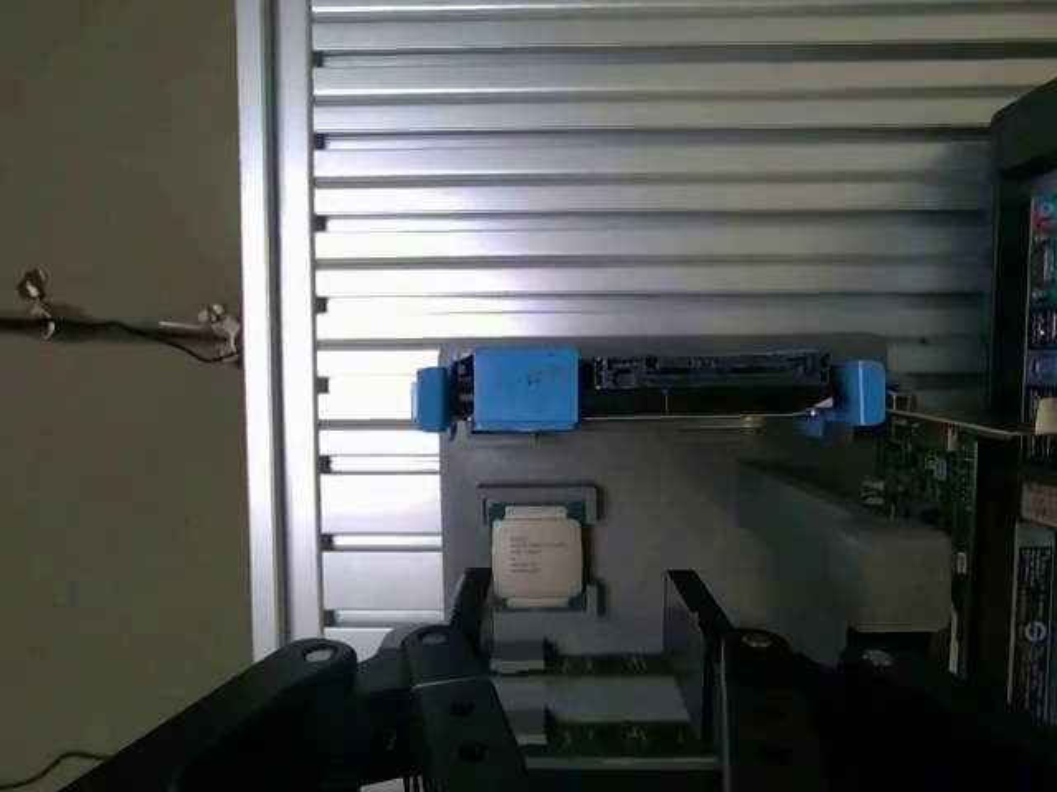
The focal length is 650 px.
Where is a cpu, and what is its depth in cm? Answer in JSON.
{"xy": [535, 556], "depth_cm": 30.1}
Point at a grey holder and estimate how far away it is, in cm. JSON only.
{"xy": [661, 494], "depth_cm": 31.3}
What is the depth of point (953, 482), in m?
0.24
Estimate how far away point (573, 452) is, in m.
0.31
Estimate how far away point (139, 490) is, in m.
1.16
